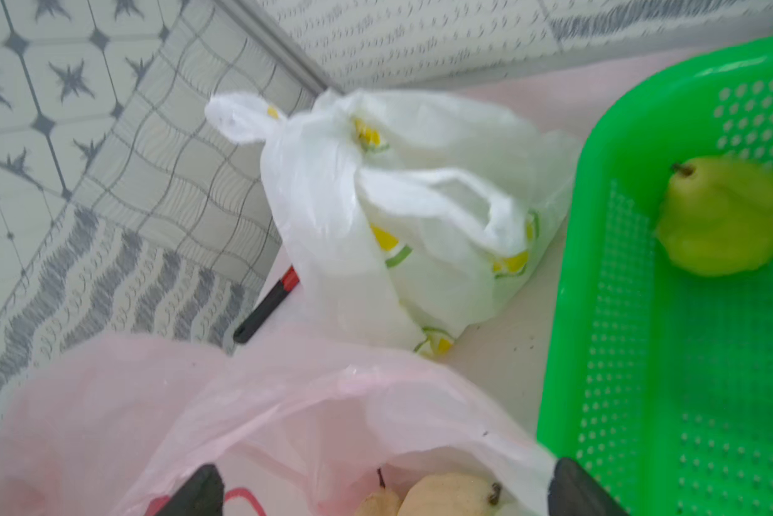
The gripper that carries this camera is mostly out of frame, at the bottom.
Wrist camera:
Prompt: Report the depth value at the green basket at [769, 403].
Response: 238 millimeters

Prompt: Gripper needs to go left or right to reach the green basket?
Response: Right

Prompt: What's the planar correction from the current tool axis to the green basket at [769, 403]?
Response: 219 millimeters right, 94 millimeters down

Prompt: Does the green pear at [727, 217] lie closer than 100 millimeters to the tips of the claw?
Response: No

